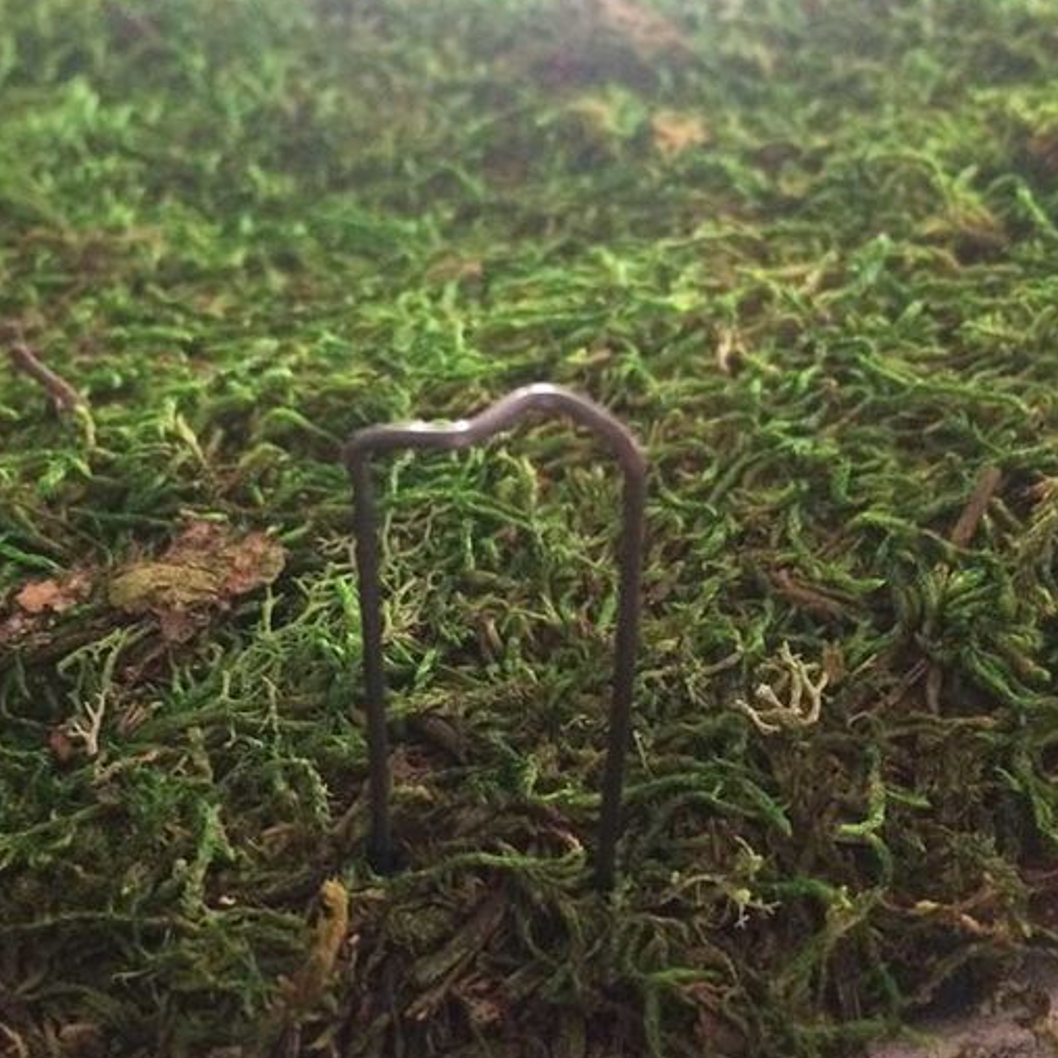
Compared to 3 centimeters, is the u-shaped wire pin wider? nope
depth of the u-shaped wire pin
(Unit: centimetres) 18 centimeters
